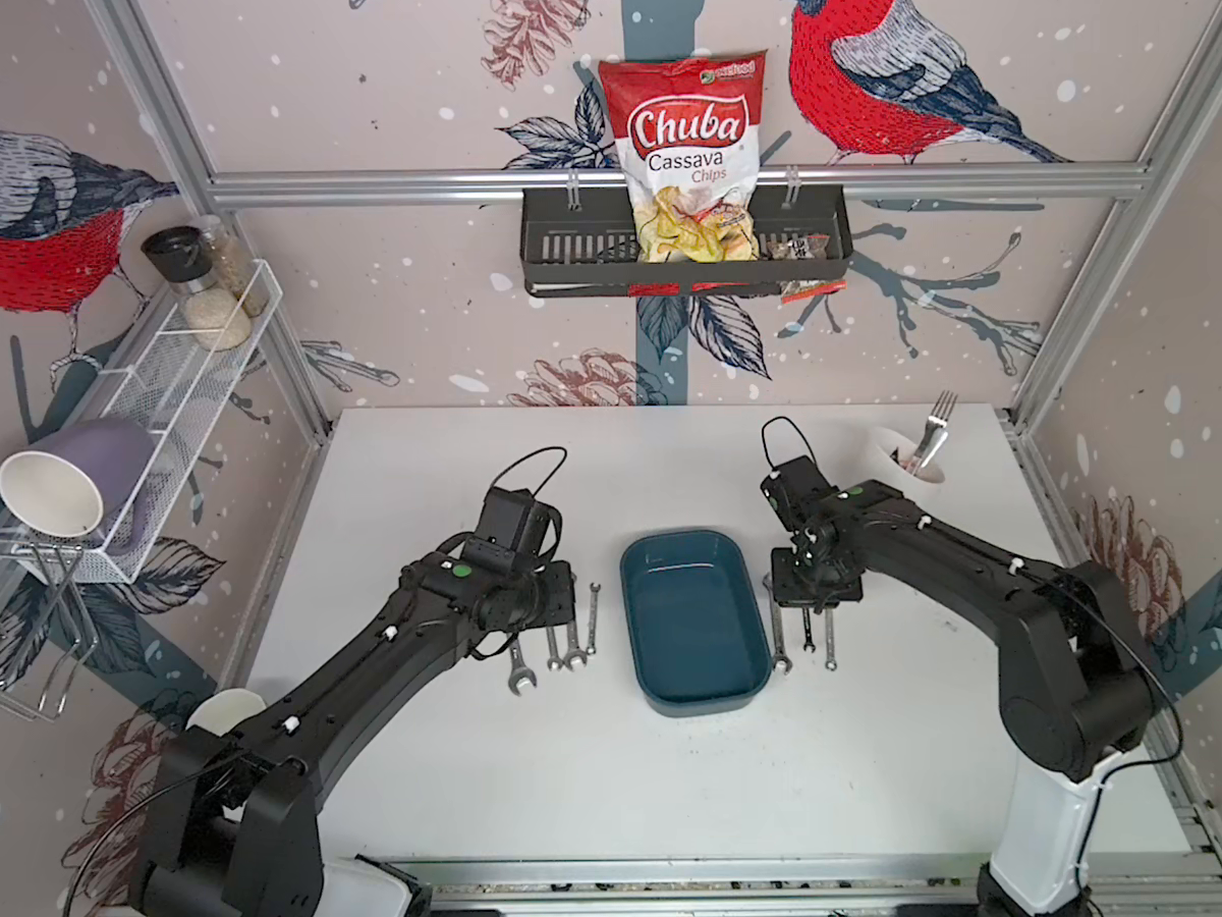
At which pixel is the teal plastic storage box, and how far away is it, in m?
(692, 604), 1.003 m
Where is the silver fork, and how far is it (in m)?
(938, 422), 1.052 m
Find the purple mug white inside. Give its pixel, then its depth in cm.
(108, 473), 61.7 cm
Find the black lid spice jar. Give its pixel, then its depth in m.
(218, 321), 0.845 m
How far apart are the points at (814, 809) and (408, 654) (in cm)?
54.0
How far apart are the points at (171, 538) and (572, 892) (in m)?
0.64
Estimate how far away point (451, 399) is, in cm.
125.5
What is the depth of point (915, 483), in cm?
95.1
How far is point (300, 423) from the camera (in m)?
1.24
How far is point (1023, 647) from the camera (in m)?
0.51
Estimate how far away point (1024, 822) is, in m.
0.60
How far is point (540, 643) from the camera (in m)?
0.98
